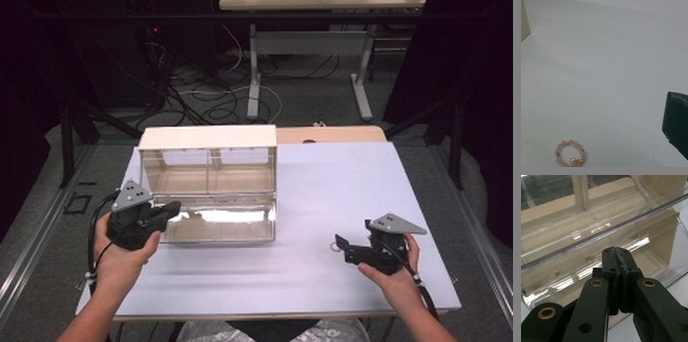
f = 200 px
more remote of the spot at column 579, row 37 and the spot at column 642, row 11 = the spot at column 642, row 11
more distant: the spot at column 544, row 56 or the spot at column 674, row 109 = the spot at column 544, row 56
the spot at column 576, row 9 to the spot at column 579, row 37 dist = 0.083 metres
